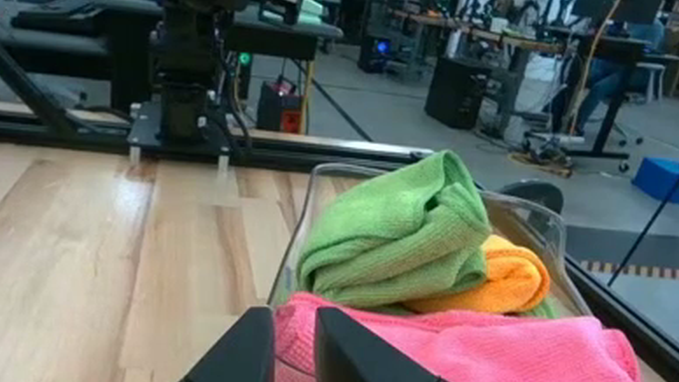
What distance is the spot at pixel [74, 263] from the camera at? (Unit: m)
0.415 m
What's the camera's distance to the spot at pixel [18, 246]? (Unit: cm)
41.9 cm
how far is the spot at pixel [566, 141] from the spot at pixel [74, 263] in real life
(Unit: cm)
427.3 cm
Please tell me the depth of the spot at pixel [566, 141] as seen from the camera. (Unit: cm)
429.1 cm
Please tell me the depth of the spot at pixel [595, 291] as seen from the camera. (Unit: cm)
52.8 cm
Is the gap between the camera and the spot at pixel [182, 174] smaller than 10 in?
no
